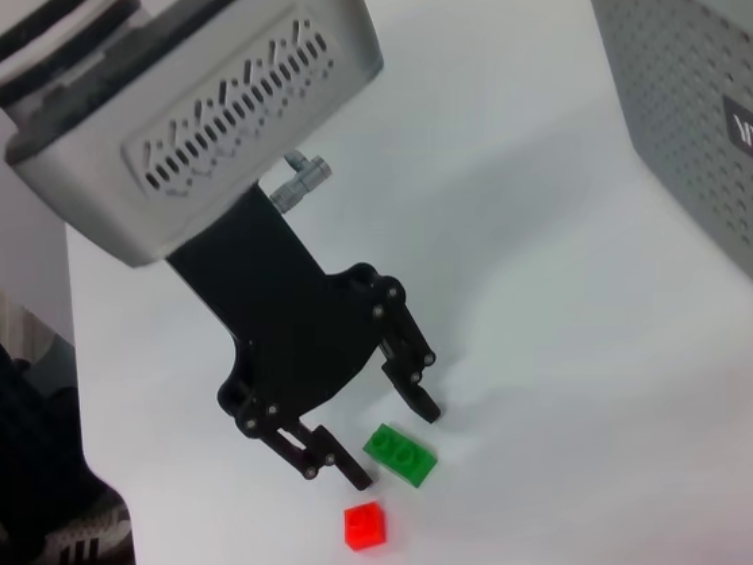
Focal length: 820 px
the green block observed depth: 37.0 centimeters
the green block actual length: 3.3 centimeters
width across the green block: 1.8 centimeters
